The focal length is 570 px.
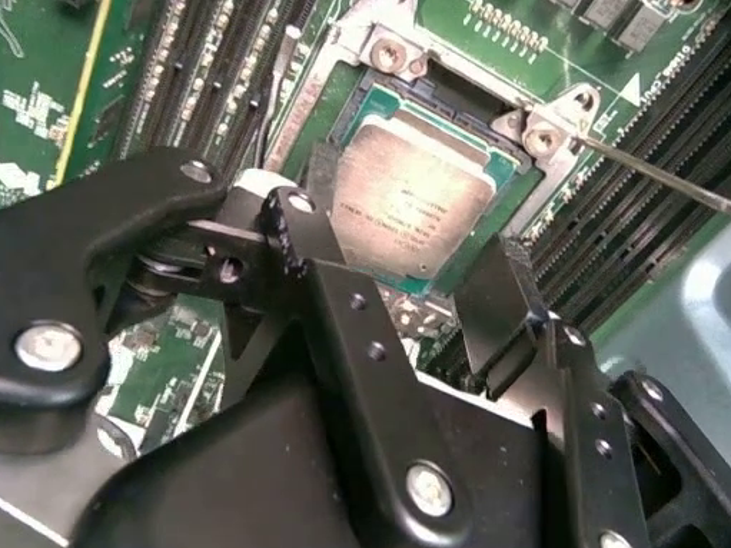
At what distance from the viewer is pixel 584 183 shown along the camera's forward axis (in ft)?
0.525

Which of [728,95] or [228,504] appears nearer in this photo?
[228,504]

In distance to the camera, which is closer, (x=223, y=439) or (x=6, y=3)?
(x=223, y=439)

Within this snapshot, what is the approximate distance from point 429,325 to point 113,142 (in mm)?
111

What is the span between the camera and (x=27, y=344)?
60mm

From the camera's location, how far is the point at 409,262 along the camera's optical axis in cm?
17.2

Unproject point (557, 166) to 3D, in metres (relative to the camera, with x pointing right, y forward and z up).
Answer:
(0.053, 0.156, 0.030)

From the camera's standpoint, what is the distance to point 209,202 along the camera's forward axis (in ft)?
0.333

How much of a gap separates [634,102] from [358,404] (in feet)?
0.395

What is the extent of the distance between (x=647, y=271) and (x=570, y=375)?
91 millimetres

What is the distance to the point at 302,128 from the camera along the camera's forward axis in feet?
0.497

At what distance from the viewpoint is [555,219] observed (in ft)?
0.549

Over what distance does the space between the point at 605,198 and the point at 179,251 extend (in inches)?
4.73

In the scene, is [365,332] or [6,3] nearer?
[365,332]

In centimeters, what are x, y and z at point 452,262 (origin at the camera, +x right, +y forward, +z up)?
(2.7, 17.6, 0.4)

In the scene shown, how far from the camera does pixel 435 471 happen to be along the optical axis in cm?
6.6

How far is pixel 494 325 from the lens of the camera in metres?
0.133
